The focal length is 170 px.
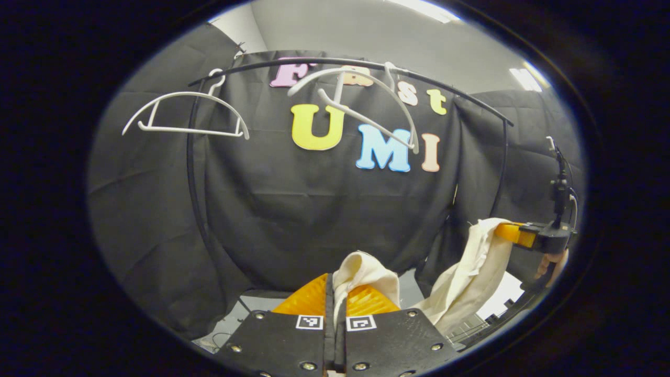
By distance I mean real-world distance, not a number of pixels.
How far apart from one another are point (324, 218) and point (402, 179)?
1.564 ft

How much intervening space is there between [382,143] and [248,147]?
26.40 inches

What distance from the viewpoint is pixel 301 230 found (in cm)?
89.0

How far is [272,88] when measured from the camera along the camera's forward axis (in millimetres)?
704

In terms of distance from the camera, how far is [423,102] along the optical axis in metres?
0.69

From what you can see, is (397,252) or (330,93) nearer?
(330,93)

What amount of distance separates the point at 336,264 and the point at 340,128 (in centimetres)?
91.6

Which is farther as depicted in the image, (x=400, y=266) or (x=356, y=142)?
(x=400, y=266)

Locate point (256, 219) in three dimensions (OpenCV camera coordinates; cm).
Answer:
(-42.8, 16.9, 84.5)

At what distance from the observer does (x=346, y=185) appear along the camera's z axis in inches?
32.92

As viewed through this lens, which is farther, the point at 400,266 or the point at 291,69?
the point at 400,266

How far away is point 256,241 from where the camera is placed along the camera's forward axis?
882mm

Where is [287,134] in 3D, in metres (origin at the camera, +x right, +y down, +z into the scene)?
(-0.227, -0.313, 0.742)

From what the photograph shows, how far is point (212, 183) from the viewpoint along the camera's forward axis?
75.4 centimetres

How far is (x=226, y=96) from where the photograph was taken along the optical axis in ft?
2.16

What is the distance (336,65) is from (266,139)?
0.62 m

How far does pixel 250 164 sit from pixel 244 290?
40.35 inches

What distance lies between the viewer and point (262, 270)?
37.32 inches

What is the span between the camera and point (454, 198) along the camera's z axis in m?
0.83

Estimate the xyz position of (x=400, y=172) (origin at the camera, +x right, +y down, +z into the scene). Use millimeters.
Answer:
(341, -115, 813)

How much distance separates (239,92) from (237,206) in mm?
745
